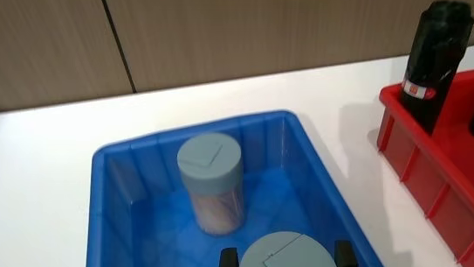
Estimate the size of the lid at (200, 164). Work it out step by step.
Physical size ~ 4.7 cm
Endpoints: (179, 167), (241, 160)
Size in pixels = sqrt((241 - 179)**2 + (167 - 160)**2) = 62 px
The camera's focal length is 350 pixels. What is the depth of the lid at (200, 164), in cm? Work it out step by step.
Depth = focal length * physical size / size in pixels = 350 * 4.7 / 62 = 26.5 cm
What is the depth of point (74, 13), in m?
0.386
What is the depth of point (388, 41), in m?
0.528
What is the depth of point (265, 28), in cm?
46.0
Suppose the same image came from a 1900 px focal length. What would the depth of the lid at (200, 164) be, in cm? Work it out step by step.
Depth = focal length * physical size / size in pixels = 1900 * 4.7 / 62 = 144.0 cm
